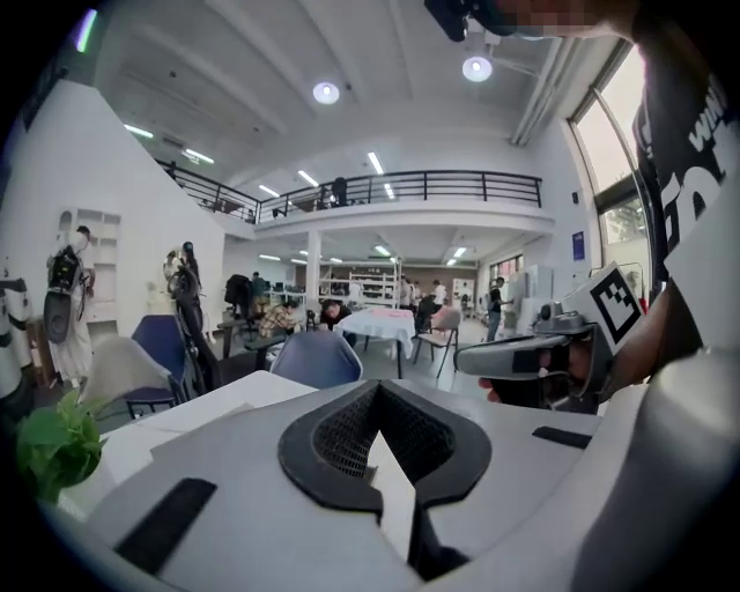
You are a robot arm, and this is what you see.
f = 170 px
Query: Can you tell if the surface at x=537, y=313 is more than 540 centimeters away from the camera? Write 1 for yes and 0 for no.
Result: 0
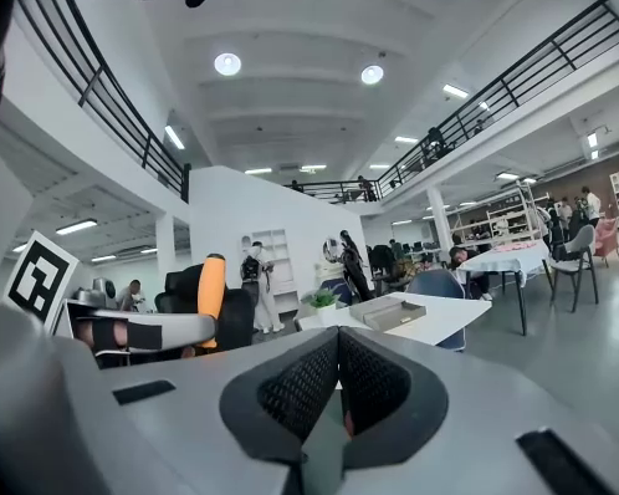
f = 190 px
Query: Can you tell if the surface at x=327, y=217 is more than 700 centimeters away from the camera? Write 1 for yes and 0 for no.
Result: 0
